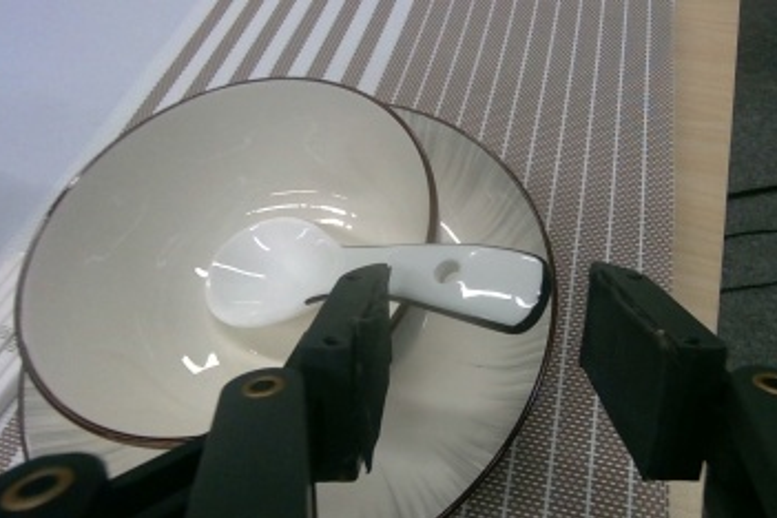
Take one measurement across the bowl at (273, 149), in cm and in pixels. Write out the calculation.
Actual size ≈ 11.4 cm
Opposite edges: (39, 389), (376, 101)
Apparent size = sqrt((376 - 39)^2 + (389 - 101)^2) = 443 px
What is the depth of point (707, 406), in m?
0.071
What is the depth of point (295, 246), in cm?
16.8
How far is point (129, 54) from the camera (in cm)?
30.2
